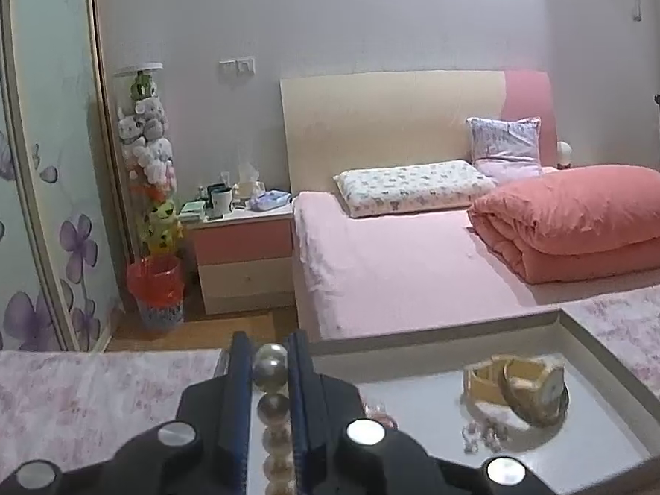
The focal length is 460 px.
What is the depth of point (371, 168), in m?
2.19
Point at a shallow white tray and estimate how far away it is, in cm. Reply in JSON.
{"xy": [620, 438], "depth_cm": 24.0}
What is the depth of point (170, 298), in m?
1.98
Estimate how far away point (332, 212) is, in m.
1.92
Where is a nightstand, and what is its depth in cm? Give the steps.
Location: (243, 250)
Edges: (237, 209), (250, 310)
Span in pixels = √((250 - 237)² + (310 - 209)²) = 102 px
Real span ≈ 46.7 cm
Depth = focal length · real span / span in pixels = 460 · 46.7 / 102 = 210.6 cm
